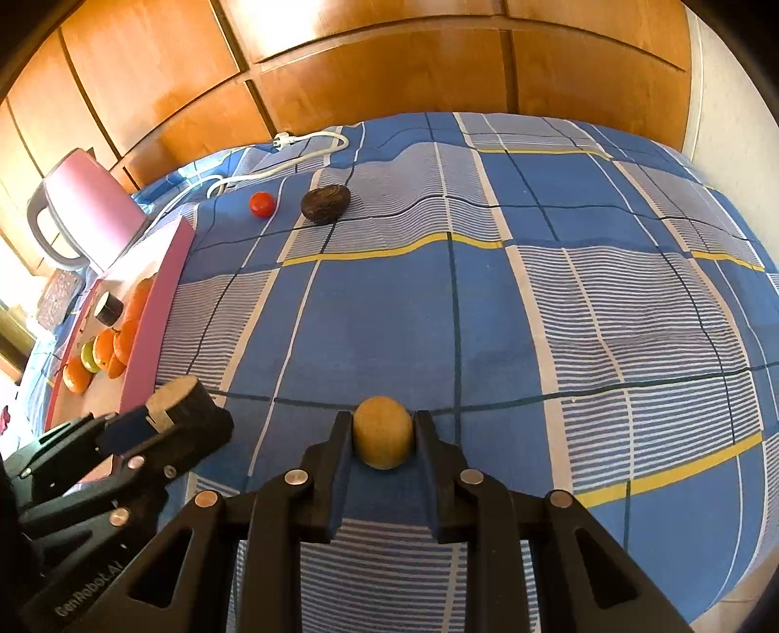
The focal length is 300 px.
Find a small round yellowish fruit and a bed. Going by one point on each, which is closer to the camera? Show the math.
Small round yellowish fruit: at (382, 438), depth ≈ 10.5 cm
Bed: at (487, 317), depth ≈ 14.5 cm
Comparison: 10.5 < 14.5
Closer to the camera: small round yellowish fruit
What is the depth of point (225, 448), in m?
0.133
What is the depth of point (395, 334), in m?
0.152
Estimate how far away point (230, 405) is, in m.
0.149
